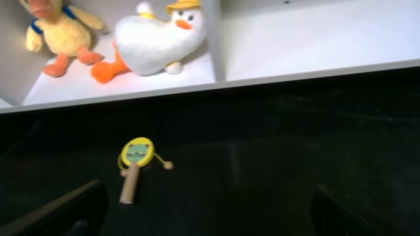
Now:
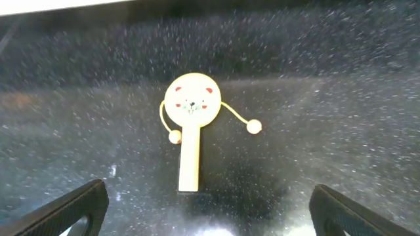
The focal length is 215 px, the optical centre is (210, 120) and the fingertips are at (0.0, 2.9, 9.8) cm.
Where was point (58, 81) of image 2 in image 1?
[64, 147]
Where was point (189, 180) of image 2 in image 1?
[126, 195]
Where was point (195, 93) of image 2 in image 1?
[140, 147]
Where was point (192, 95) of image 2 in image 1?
[138, 149]
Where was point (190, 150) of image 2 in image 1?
[130, 178]
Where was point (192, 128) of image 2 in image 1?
[134, 166]
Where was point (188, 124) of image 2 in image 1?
[132, 164]
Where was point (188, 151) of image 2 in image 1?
[129, 179]
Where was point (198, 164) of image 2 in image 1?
[135, 187]
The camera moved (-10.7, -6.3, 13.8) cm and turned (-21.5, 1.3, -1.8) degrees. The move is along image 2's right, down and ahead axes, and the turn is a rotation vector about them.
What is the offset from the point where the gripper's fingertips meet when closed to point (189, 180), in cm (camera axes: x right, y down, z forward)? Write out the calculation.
Match in image 1: (126, 195)
Lens distortion: small
Corrected for the turn = (126, 195) rotated by (21.5, -1.3, 1.8) degrees = (124, 109)
Shift in y = 109 − 180 = -71 px
Pixels from centre = 109 − 120 = -11 px
Depth = (focal length × move down − pixels from centre × move ahead) ÷ shift = (215 × (-6.3) − (-11) × 13.8) ÷ (-71) = (-1354.5 − (-151.8)) ÷ (-71) = -1202.7 ÷ (-71) = 16.9 cm
Right of the camera = (x − centre x) × depth ÷ focal length = (189 − 210) × 16.9 ÷ 215 = -1.7 cm
Down from the camera = (y − centre y) × depth ÷ focal length = (180 − 120) × 16.9 ÷ 215 = 4.7 cm
Offset = (right, down, depth) − fingertips = (-1.7, 4.7, 16.9) − (0.0, 2.9, 9.8) = (-1.7, 1.8, 7.1) cm
Between the fingers? no
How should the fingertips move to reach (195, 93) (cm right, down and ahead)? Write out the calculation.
Match in image 1: (140, 147)
Lens distortion: small
Corrected for the turn = (140, 147) rotated by (21.5, -1.3, 1.8) degrees = (133, 63)
Shift in x = 133 − 195 = -62 px
Pixels from centre = 133 − 210 = -77 px
Depth = (focal length × move right − pixels from centre × move ahead) ÷ shift = (215 × (-10.7) − (-77) × 13.8) ÷ (-62) = (-2300.5 − (-1062.6)) ÷ (-62) = -1237.9 ÷ (-62) = 20.0 cm
Right of the camera = (x − centre x) × depth ÷ focal length = (195 − 210) × 20.0 ÷ 215 = -1.4 cm
Down from the camera = (y − centre y) × depth ÷ focal length = (93 − 120) × 20.0 ÷ 215 = -2.5 cm
Offset = (right, down, depth) − fingertips = (-1.4, -2.5, 20.0) − (0.0, 2.9, 9.8) = (-1.4, -5.4, 10.2) cm
Between the fingers? no
